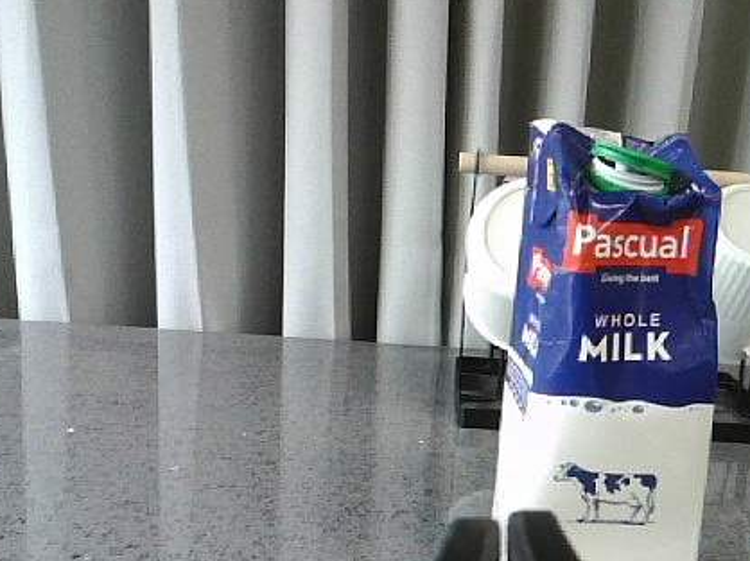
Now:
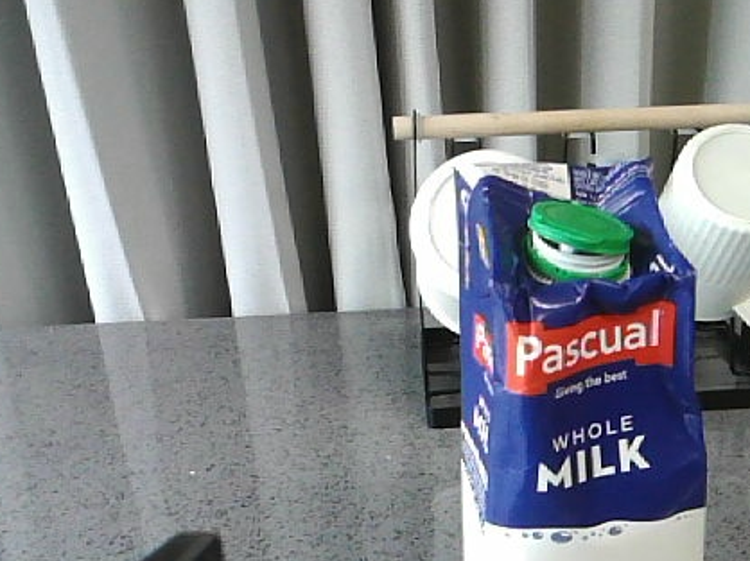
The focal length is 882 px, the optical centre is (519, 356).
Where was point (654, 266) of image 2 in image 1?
[688, 190]
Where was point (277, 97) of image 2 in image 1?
[354, 146]
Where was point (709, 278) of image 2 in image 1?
[725, 312]
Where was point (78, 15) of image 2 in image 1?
[196, 55]
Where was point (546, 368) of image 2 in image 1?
[597, 252]
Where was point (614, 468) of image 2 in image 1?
[642, 355]
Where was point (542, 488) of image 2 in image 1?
[582, 358]
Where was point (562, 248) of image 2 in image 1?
[617, 166]
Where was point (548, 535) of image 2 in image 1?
[582, 403]
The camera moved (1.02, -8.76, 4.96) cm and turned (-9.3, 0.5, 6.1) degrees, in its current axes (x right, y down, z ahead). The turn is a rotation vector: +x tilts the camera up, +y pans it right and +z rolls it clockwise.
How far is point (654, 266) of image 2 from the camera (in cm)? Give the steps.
In image 1: (688, 190)
Lens distortion: small
Without the rotation = (688, 190) rotated by (9.3, -0.5, -6.1) degrees = (661, 19)
Parallax in y = 19 - 266 = -247 px
Pixels from centre = 19 - 356 = -337 px
Depth = (focal length * move down - pixels from centre * move ahead) / parallax = (882 * (-8.76) - (-337) * 4.96) / (-247) = (-7726.32 - (-1671.52)) / (-247) = -6054.8 / (-247) = 24.5 cm
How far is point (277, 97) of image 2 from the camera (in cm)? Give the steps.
In image 1: (354, 146)
Lens distortion: small
Without the rotation = (354, 146) rotated by (9.3, -0.5, -6.1) degrees = (307, 8)
Parallax in y = 8 - 97 = -89 px
Pixels from centre = 8 - 356 = -348 px
Depth = (focal length * move down - pixels from centre * move ahead) / parallax = (882 * (-8.76) - (-348) * 4.96) / (-89) = (-7726.32 - (-1726.08)) / (-89) = -6000.24 / (-89) = 67.4 cm
